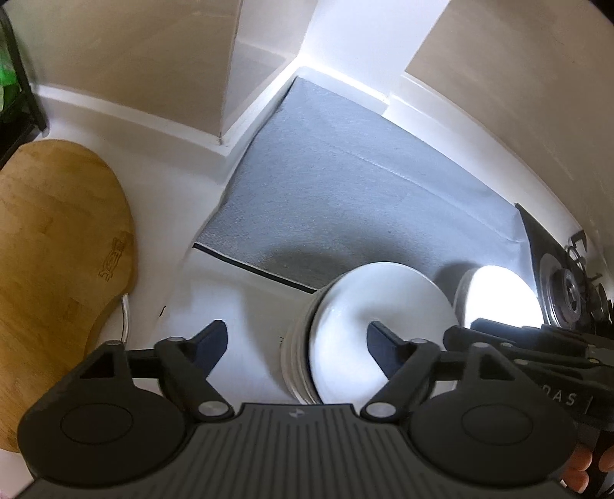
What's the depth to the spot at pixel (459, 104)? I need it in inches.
18.0 in.
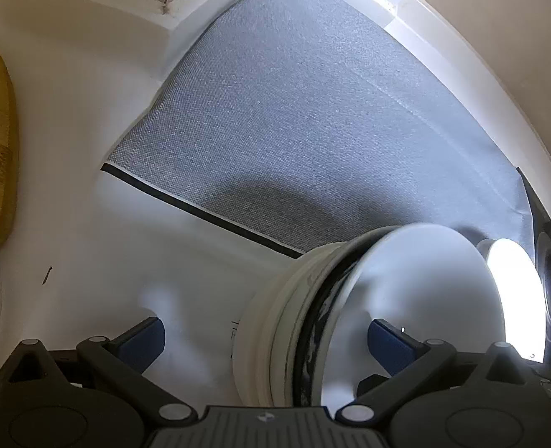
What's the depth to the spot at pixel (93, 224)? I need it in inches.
6.2 in.
